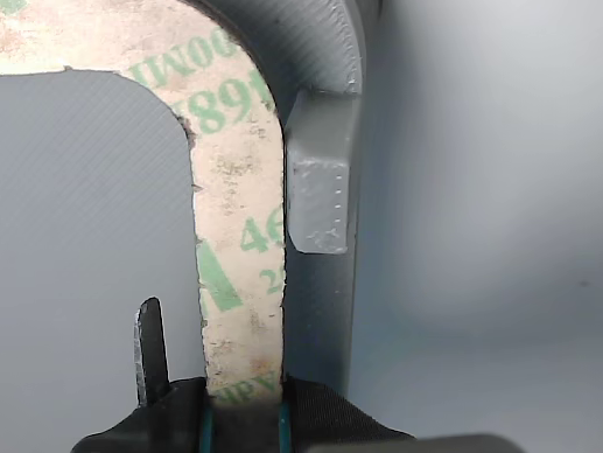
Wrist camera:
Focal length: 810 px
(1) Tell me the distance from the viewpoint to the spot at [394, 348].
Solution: 19 centimeters.
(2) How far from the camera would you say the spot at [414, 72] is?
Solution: About 15 centimeters from the camera.
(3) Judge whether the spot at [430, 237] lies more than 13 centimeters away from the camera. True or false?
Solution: true
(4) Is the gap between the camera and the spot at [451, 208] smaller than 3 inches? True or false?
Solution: false
